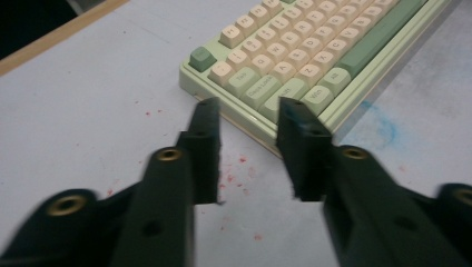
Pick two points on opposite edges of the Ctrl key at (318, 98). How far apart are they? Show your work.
Real span ≈ 1.6 cm
Endpoints: (310, 90), (326, 106)
Apparent span = √((326 - 310)² + (106 - 90)²) = 23 px
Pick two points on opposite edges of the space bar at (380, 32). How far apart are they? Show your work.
Real span ≈ 1.7 cm
Endpoints: (374, 26), (388, 40)
Apparent span = √((388 - 374)² + (40 - 26)²) = 20 px
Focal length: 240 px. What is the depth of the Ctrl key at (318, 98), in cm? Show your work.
Distance = focal length · real span / apparent span = 240 · 1.6 / 23 = 16.7 cm
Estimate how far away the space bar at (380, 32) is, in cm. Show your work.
Distance = focal length · real span / apparent span = 240 · 1.7 / 20 = 20.4 cm
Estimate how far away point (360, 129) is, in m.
0.187
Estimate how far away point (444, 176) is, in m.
0.158
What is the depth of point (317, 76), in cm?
18.8
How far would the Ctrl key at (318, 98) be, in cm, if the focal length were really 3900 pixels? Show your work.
Distance = focal length · real span / apparent span = 3900 · 1.6 / 23 = 271.3 cm
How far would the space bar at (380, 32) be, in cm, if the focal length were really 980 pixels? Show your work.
Distance = focal length · real span / apparent span = 980 · 1.7 / 20 = 83.3 cm
